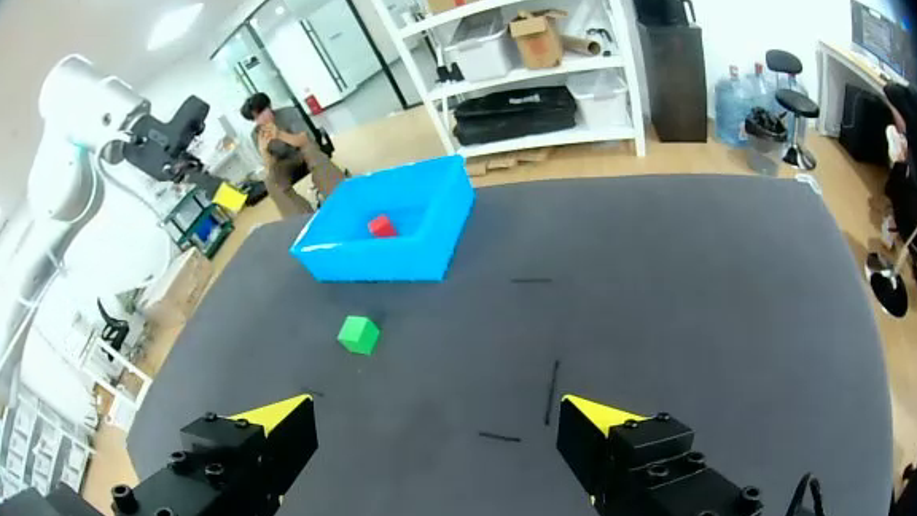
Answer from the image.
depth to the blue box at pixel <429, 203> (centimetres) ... 50.2
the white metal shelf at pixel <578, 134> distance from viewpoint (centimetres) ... 157.0
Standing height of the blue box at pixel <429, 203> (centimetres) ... 7.4
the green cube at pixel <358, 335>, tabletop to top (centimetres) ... 2.8
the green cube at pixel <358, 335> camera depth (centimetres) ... 35.0
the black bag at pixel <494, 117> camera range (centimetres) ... 171.7
